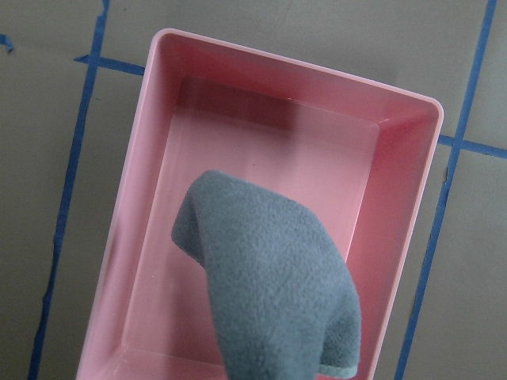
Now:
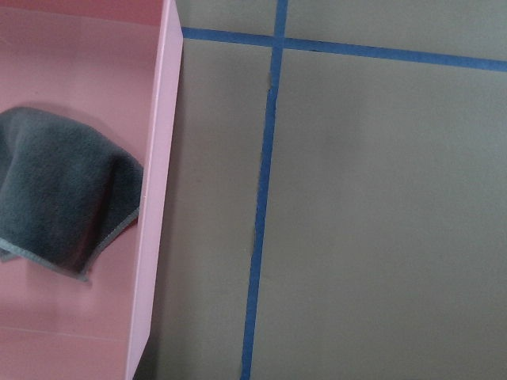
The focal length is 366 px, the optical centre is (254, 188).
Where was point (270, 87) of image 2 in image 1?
[446, 180]
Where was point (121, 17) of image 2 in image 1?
[336, 110]
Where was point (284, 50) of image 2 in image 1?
[461, 150]
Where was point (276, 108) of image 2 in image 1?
[448, 197]
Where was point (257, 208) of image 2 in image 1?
[421, 279]
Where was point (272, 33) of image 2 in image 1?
[453, 135]
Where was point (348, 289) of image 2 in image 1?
[482, 351]
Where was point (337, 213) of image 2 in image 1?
[483, 289]
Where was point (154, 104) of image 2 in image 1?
[414, 217]
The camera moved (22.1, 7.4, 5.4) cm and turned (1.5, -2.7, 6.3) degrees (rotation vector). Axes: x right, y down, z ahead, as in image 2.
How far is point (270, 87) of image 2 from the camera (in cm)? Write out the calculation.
In image 1: (446, 180)
Lens distortion: small
With the camera's turn undone = (446, 180) rotated by (-1.5, 2.7, -6.3) degrees = (467, 167)
Shift in x = 467 - 270 = 197 px
Pixels from centre = 467 - 254 = 213 px
Depth = (focal length * move right - pixels from centre * move ahead) / shift = (366 * 22.1 - 213 * 5.4) / 197 = (8088.6 - 1150.2) / 197 = 6938.4 / 197 = 35.2 cm
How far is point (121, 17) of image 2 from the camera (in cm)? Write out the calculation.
In image 1: (336, 110)
Lens distortion: small
With the camera's turn undone = (336, 110) rotated by (-1.5, 2.7, -6.3) degrees = (345, 110)
Shift in x = 345 - 121 = 224 px
Pixels from centre = 345 - 254 = 91 px
Depth = (focal length * move right - pixels from centre * move ahead) / shift = (366 * 22.1 - 91 * 5.4) / 224 = (8088.6 - 491.4) / 224 = 7597.2 / 224 = 33.9 cm
